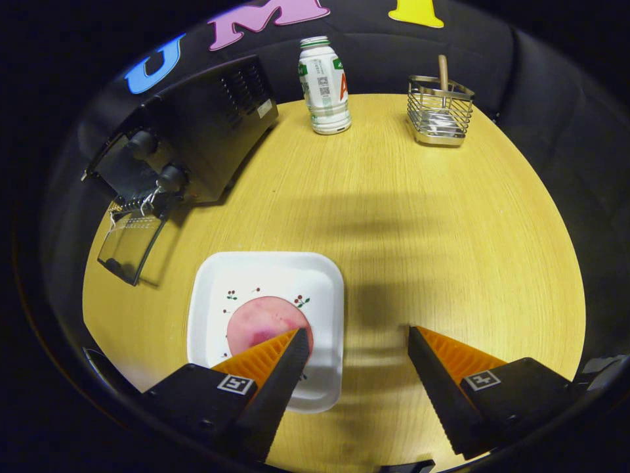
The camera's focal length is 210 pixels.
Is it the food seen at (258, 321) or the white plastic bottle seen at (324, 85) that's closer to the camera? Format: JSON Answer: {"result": "food"}
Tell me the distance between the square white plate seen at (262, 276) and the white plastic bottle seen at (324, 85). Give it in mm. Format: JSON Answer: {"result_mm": 281}
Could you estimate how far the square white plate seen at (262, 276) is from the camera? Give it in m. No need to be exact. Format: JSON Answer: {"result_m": 0.20}
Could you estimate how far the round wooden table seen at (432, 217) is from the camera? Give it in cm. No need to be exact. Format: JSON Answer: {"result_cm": 19}
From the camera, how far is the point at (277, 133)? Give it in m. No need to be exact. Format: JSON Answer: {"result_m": 0.35}
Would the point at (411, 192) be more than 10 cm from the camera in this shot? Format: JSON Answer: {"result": true}
